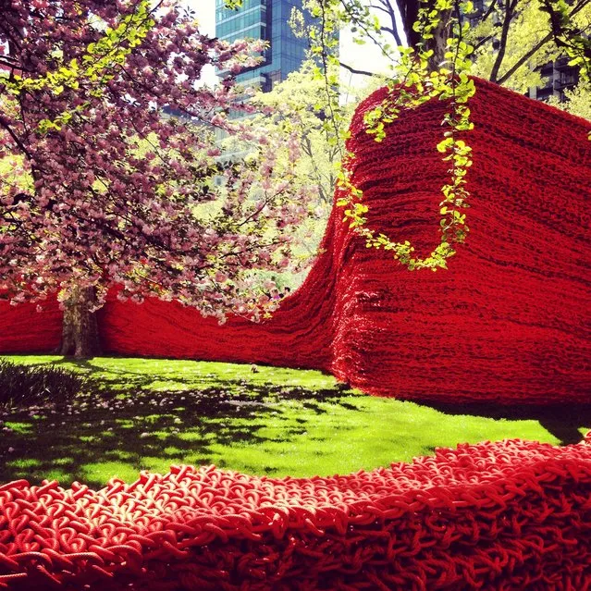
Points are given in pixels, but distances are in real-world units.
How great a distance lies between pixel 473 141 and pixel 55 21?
5826 mm

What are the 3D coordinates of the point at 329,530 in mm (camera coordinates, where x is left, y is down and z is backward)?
(-84, 578, -1312)

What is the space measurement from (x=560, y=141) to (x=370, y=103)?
264cm

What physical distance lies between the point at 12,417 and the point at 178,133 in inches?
176

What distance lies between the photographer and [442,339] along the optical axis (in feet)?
22.3

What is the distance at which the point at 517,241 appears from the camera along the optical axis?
22.7 ft

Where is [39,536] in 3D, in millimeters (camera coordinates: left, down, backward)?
(568, 535, -1182)

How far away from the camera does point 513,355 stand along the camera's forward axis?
6742mm

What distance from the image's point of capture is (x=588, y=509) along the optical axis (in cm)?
164

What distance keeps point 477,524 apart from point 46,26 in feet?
26.7

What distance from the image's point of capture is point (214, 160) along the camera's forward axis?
8.52 m

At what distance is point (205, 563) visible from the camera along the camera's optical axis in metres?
1.23

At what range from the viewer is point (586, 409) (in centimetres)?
680

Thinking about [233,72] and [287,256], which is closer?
[233,72]

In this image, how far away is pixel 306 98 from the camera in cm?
2527

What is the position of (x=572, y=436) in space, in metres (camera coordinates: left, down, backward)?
(-2.82, 1.44, -5.44)

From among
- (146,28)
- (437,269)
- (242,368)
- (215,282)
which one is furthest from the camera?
(242,368)

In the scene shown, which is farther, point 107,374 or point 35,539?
point 107,374

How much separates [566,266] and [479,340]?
1587 millimetres

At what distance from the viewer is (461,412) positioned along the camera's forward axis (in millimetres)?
6473

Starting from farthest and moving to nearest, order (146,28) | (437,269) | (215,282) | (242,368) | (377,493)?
(242,368), (215,282), (437,269), (146,28), (377,493)

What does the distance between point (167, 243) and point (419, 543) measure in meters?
6.85

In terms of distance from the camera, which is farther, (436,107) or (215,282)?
(215,282)
